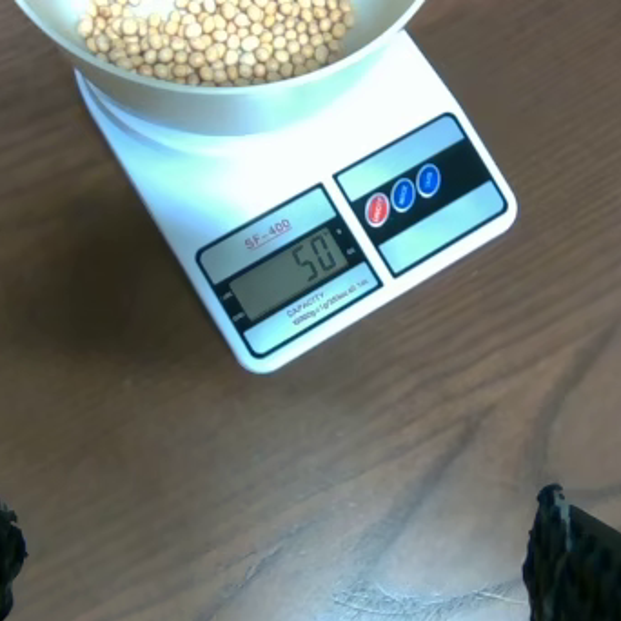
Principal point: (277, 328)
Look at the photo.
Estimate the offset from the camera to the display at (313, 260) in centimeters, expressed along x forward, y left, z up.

(26.9, -1.5, 3.1)

